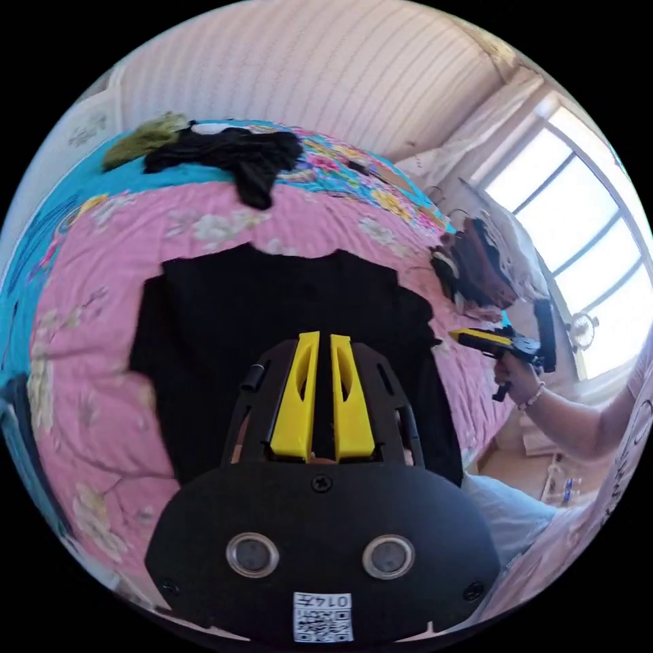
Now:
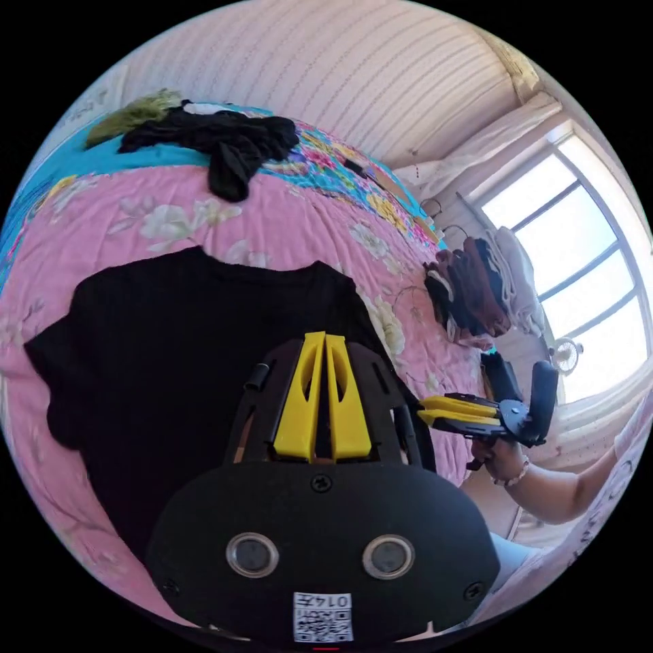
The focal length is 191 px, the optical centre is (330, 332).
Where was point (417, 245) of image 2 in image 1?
[423, 231]
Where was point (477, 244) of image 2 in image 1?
[474, 223]
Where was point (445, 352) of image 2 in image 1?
[455, 322]
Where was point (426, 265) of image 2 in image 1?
[431, 248]
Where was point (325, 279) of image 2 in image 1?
[347, 262]
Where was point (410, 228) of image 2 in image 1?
[415, 216]
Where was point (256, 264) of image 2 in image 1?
[291, 254]
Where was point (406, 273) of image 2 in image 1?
[412, 256]
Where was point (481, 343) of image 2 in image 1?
[489, 314]
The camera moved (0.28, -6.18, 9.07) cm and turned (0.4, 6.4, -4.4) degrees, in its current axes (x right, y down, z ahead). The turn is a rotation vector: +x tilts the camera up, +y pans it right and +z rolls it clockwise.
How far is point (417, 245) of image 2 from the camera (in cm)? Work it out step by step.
In image 1: (423, 231)
Lens distortion: too large to triangulate
Depth: about 79.6 cm
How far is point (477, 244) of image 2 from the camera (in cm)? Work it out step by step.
In image 1: (474, 223)
Lens distortion: too large to triangulate
Depth: about 52.0 cm
